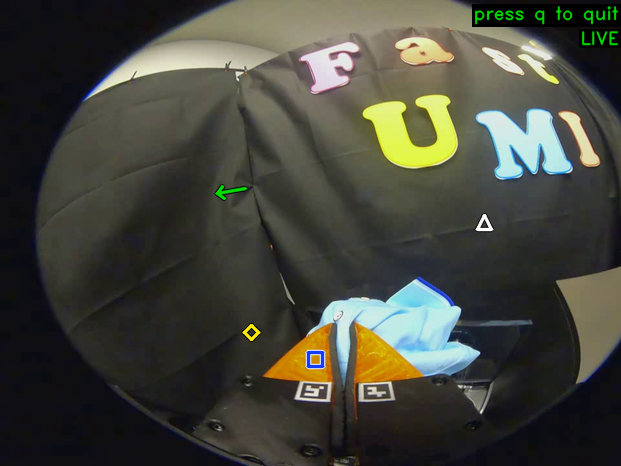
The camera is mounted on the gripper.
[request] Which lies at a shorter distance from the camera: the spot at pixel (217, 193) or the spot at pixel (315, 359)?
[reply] spot at pixel (315, 359)
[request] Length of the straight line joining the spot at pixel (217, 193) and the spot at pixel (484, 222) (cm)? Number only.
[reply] 92.2
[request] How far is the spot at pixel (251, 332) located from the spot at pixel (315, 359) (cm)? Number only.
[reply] 66.3
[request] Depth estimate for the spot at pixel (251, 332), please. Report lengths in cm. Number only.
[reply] 63.2
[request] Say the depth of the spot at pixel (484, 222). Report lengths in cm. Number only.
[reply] 52.8
